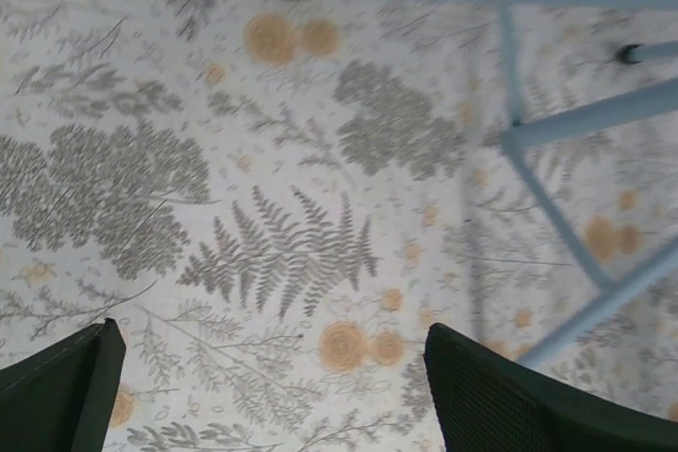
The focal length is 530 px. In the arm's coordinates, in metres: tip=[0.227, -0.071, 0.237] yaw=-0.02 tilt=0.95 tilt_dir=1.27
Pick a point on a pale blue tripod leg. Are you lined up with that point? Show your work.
Pale blue tripod leg: at (635, 277)
Spot straight below the gripper: (155, 295)
Error right in the image: about 0.268 m
Error up in the image: about 0.013 m
Image right, in the arm's axes = (cos(yaw), sin(yaw)) = (cos(-0.02), sin(-0.02)) = (1.000, -0.020)
Image up, in the arm's axes = (-sin(yaw), cos(yaw)) = (0.020, 1.000)
Move = error right * image right + error up * image up = 0.268 * (1.000, -0.020) + 0.013 * (0.020, 1.000) = (0.268, 0.008) m
Goal = tip + move = (0.227, -0.071) + (0.268, 0.008) = (0.495, -0.063) m
Length of the move = sqrt(0.268^2 + 0.008^2) = 0.268 m
Lined up (within 0.02 m)? 0.268 >= 0.02, so no
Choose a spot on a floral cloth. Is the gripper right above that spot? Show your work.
Floral cloth: at (193, 161)
Spot straight below the gripper: (155, 295)
Error right in the image: about 0.025 m
Error up in the image: about 0.094 m
Image right, in the arm's axes = (cos(yaw), sin(yaw)) = (cos(-0.02), sin(-0.02)) = (1.000, -0.020)
Image up, in the arm's axes = (-sin(yaw), cos(yaw)) = (0.020, 1.000)
Move = error right * image right + error up * image up = 0.025 * (1.000, -0.020) + 0.094 * (0.020, 1.000) = (0.027, 0.093) m
Goal = tip + move = (0.227, -0.071) + (0.027, 0.093) = (0.254, 0.022) m
Length of the move = sqrt(0.027^2 + 0.093^2) = 0.097 m
Lined up (within 0.02 m)? 0.097 >= 0.02, so no
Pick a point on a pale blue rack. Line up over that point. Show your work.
Pale blue rack: at (611, 109)
Spot straight below the gripper: (155, 295)
Error right in the image: about 0.264 m
Error up in the image: about 0.120 m
Image right, in the arm's axes = (cos(yaw), sin(yaw)) = (cos(-0.02), sin(-0.02)) = (1.000, -0.020)
Image up, in the arm's axes = (-sin(yaw), cos(yaw)) = (0.020, 1.000)
Move = error right * image right + error up * image up = 0.264 * (1.000, -0.020) + 0.120 * (0.020, 1.000) = (0.266, 0.115) m
Goal = tip + move = (0.227, -0.071) + (0.266, 0.115) = (0.493, 0.044) m
Length of the move = sqrt(0.266^2 + 0.115^2) = 0.290 m
Lined up already (within 0.02 m)? 0.290 >= 0.02, so no
